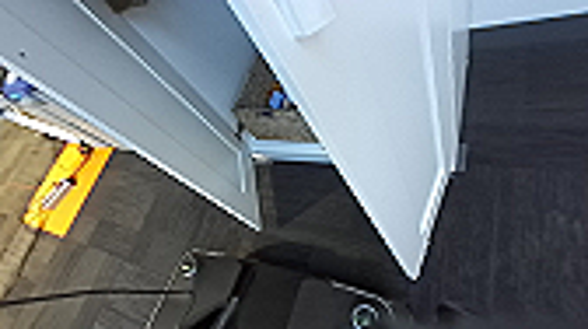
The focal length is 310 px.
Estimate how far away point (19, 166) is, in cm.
246.5
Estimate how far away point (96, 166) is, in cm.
195.3
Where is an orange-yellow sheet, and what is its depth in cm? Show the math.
Pixel: (54, 222)
Opposite edges: (42, 228), (83, 155)
Size in pixels = √((83 - 42)² + (228 - 155)²) = 84 px
Real size ≈ 51.3 cm
Depth = focal length · real size / size in pixels = 310 · 51.3 / 84 = 189.3 cm
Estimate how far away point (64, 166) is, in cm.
211.5
